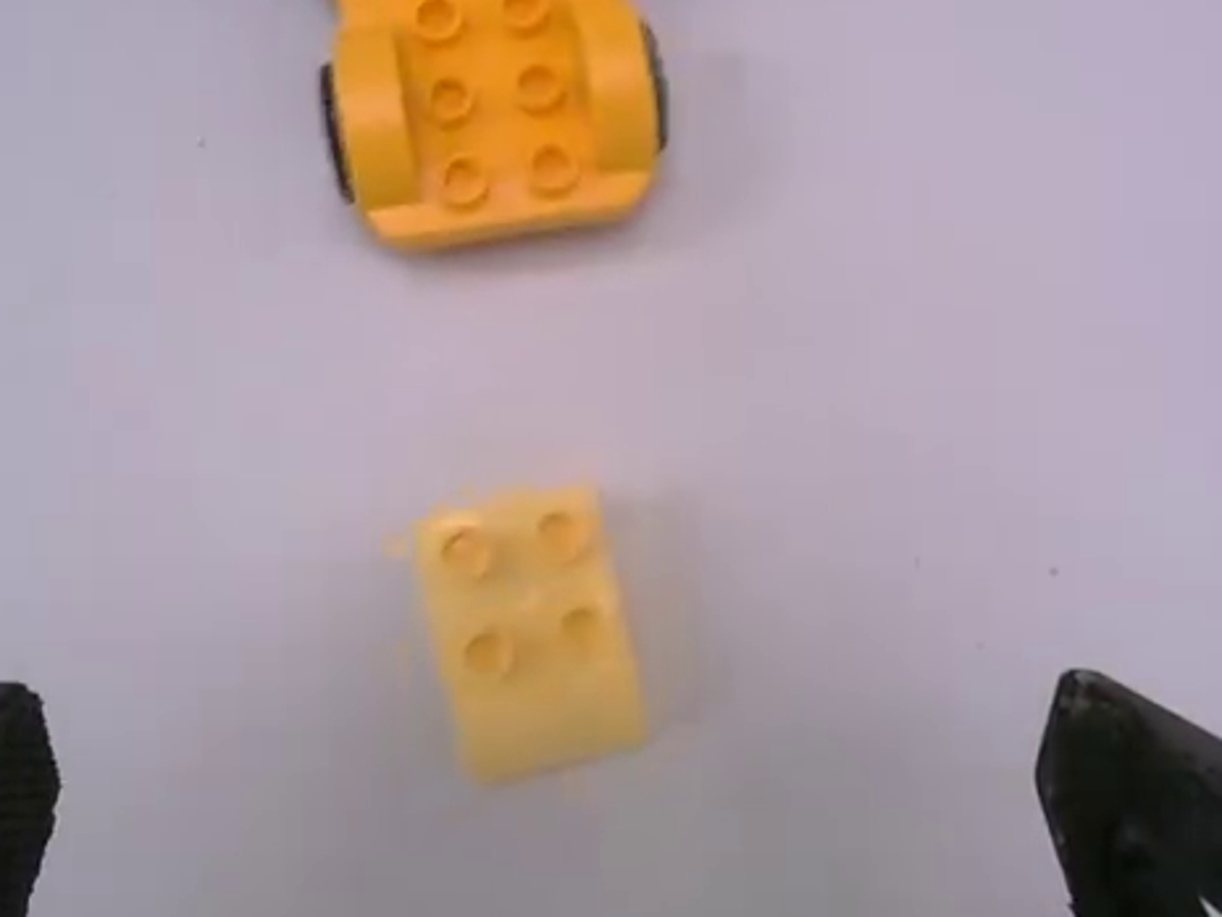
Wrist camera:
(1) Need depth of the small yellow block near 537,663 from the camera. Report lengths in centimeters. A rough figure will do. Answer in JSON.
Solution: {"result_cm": 17}
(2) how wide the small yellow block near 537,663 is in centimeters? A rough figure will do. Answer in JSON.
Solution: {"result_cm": 3}
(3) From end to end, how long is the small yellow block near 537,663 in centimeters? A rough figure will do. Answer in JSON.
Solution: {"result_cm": 5}
